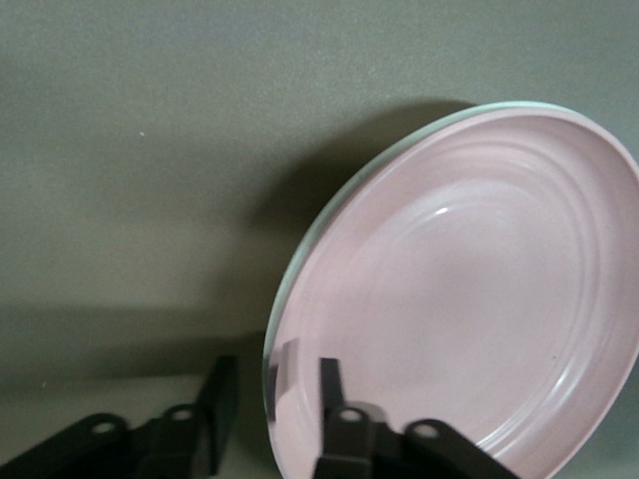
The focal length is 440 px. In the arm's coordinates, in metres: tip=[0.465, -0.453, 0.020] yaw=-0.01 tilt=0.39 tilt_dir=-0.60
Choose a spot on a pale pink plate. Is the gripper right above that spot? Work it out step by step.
Pale pink plate: pixel (479, 297)
Spot straight below the gripper: (277, 398)
Gap right in the image ≈ 0.090 m
Gap up in the image ≈ 0.027 m
Image right, in the arm's axes = (cos(yaw), sin(yaw)) = (cos(-0.01), sin(-0.01)) = (1.000, -0.010)
Image up, in the arm's axes = (-sin(yaw), cos(yaw)) = (0.010, 1.000)
Move = gap right × image right + gap up × image up = 0.090 × (1.000, -0.010) + 0.027 × (0.010, 1.000) = (0.090, 0.026) m
Target = tip + move = (0.465, -0.453) + (0.090, 0.026) = (0.555, -0.427) m
Length of the move = √(0.090² + 0.026²) = 0.094 m
Lined up (within 0.02 m)? 0.094 ≥ 0.02, so no
